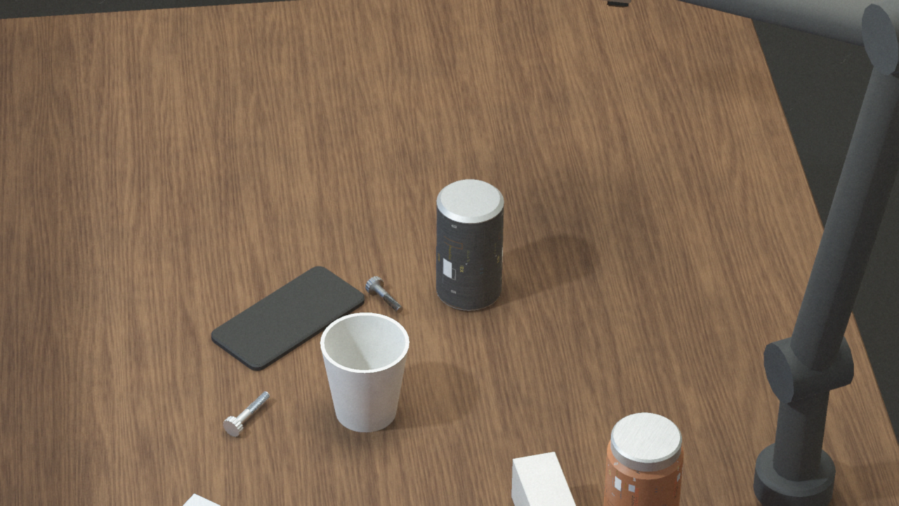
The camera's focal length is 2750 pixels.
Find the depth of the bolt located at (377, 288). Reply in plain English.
About 2.75 m from the camera.

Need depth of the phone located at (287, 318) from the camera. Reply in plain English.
It's roughly 2.72 m from the lens.

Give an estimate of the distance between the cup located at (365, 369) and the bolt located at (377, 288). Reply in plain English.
About 0.14 m apart.

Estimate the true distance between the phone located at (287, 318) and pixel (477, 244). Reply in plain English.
Around 0.20 m, point to point.

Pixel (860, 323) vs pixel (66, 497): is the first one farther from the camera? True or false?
True

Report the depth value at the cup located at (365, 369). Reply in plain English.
2.64 m, roughly.

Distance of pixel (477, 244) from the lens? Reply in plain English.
2.69 m from the camera.

